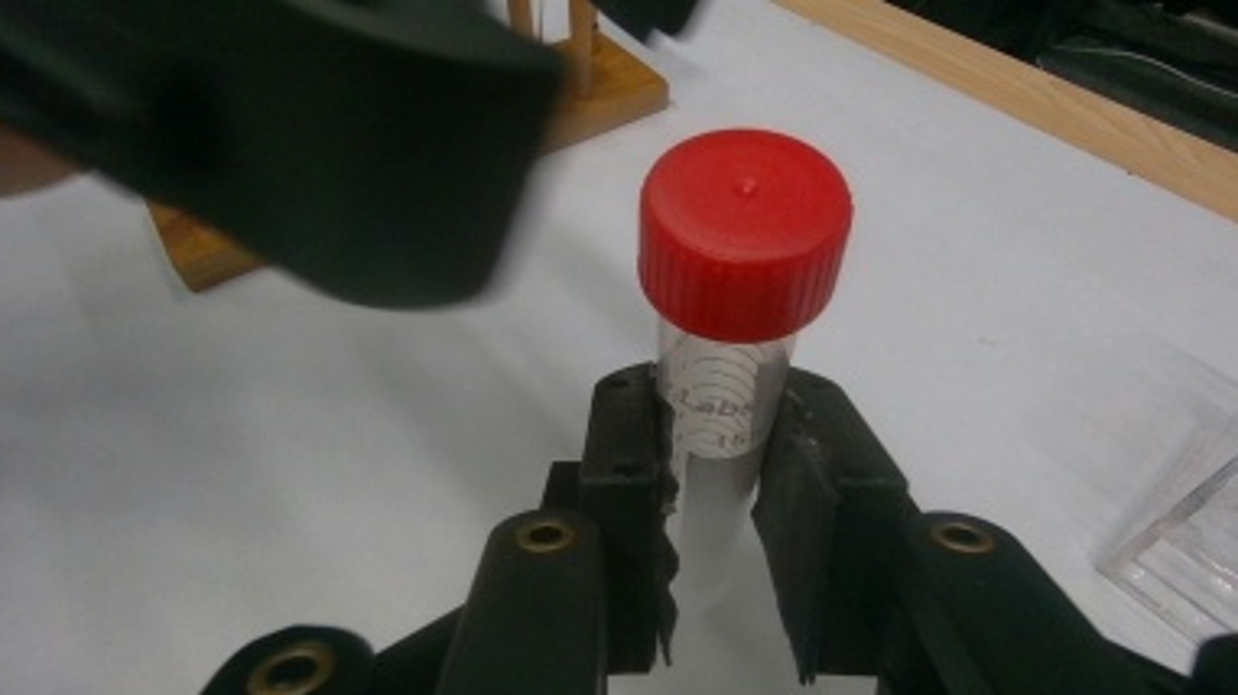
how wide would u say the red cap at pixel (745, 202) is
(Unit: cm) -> 1.6 cm.
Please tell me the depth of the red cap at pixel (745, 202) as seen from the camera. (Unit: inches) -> 2.2 in.
